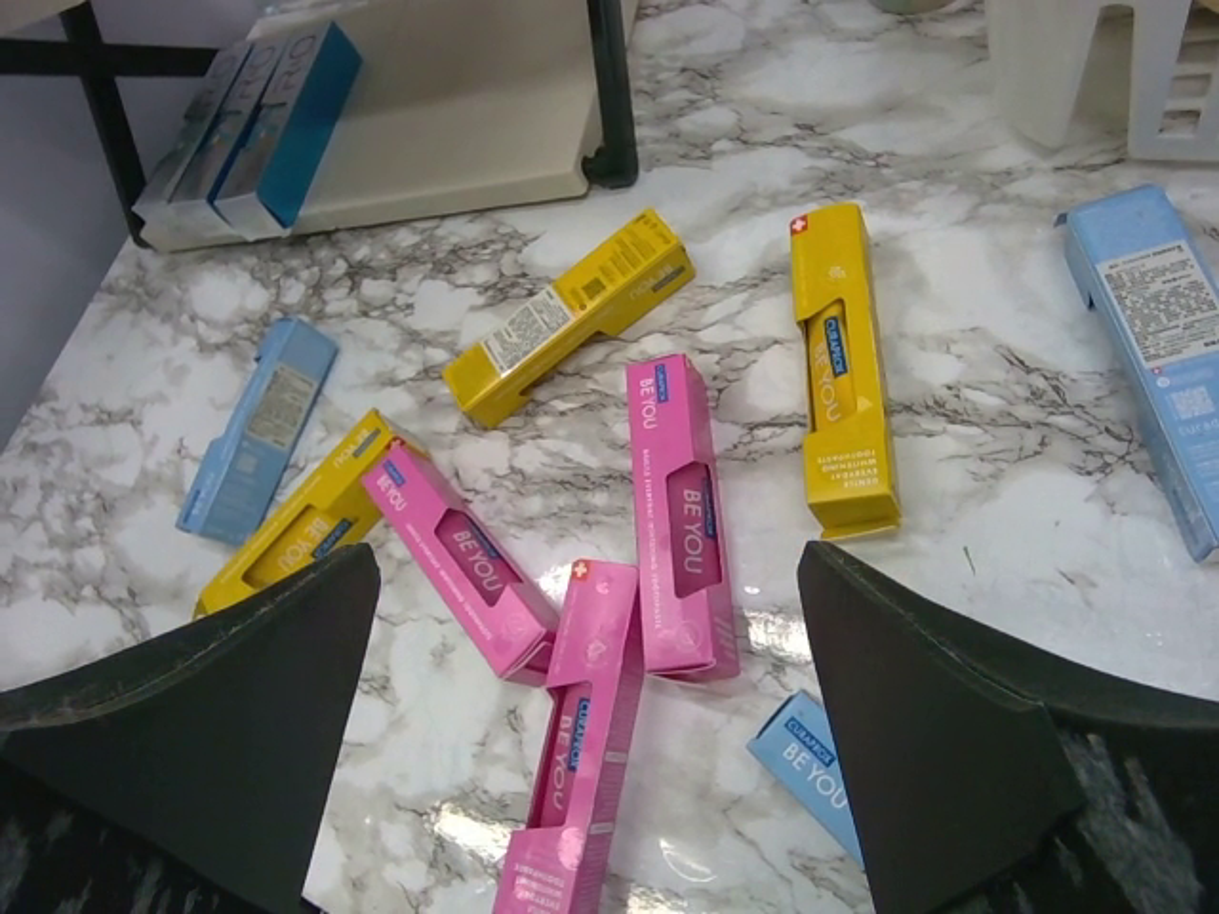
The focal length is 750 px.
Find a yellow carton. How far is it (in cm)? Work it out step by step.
Position in the image: (640, 265)
Endpoints: (457, 403), (677, 238)
Size in the image = √((677 - 457)² + (403 - 238)²) = 275 px
True size ≈ 15.7 cm
Depth = focal length × true size / size in the image = 750 × 15.7 / 275 = 42.8 cm
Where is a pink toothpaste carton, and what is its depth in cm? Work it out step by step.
Position in the image: (679, 532)
Endpoints: (657, 358), (694, 680)
Size in the image = √((694 - 657)² + (680 - 358)²) = 324 px
True size ≈ 16.1 cm
Depth = focal length × true size / size in the image = 750 × 16.1 / 324 = 37.3 cm
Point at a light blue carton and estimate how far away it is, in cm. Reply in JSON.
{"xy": [1136, 265], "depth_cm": 31.4}
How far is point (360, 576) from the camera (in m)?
0.14
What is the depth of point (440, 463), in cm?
46.9
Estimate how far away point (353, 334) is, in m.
0.55
